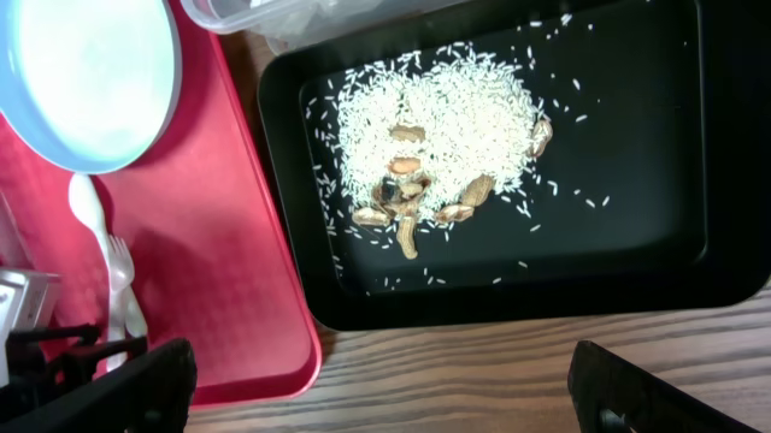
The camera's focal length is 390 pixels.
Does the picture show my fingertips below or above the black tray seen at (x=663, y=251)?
below

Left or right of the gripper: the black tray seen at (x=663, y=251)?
right

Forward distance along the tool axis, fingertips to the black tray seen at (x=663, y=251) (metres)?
~0.144 metres

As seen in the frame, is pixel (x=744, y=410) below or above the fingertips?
below

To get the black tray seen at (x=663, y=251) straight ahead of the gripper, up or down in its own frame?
down

